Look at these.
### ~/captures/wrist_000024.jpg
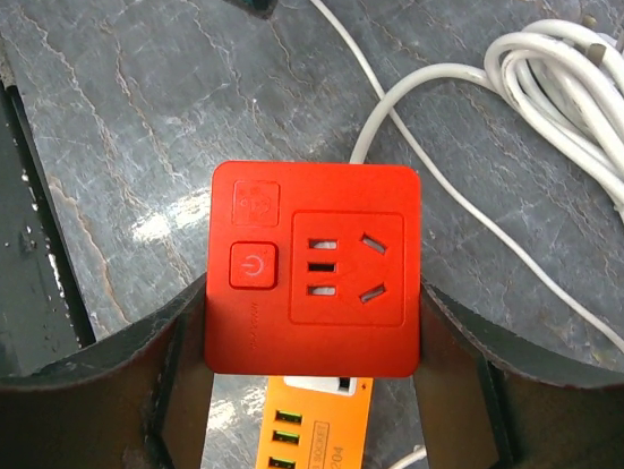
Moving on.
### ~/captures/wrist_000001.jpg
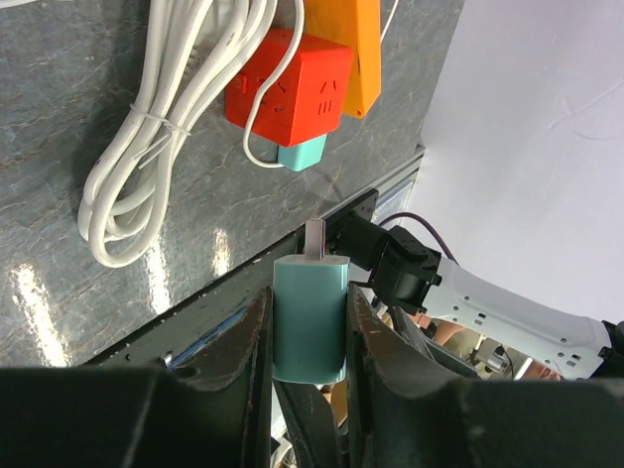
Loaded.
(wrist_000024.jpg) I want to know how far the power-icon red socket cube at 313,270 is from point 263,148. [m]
The distance from the power-icon red socket cube at 313,270 to point 263,148 is 0.141 m.
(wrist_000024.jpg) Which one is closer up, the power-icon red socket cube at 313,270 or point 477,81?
Of the power-icon red socket cube at 313,270 and point 477,81, the one in front from the camera's view is the power-icon red socket cube at 313,270.
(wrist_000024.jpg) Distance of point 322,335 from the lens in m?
The distance between the lens and point 322,335 is 0.120 m.
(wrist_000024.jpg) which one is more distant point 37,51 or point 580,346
Comparing point 580,346 and point 37,51, the more distant object is point 37,51.
